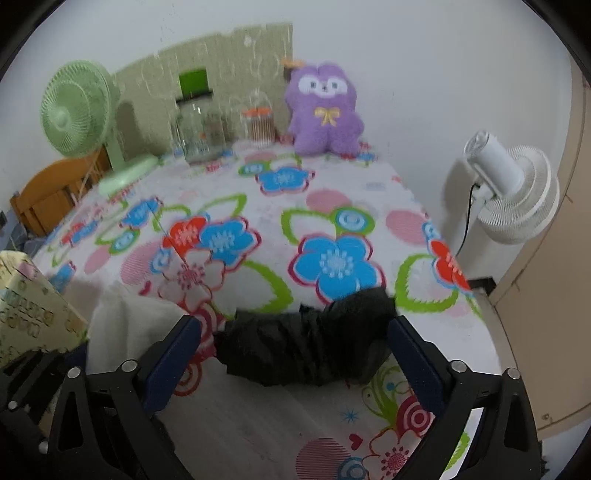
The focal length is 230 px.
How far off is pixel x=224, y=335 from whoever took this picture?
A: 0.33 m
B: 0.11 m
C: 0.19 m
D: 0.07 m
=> B
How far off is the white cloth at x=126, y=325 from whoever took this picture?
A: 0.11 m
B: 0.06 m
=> A
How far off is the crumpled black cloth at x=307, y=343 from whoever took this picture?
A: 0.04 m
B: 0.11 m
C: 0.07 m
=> B
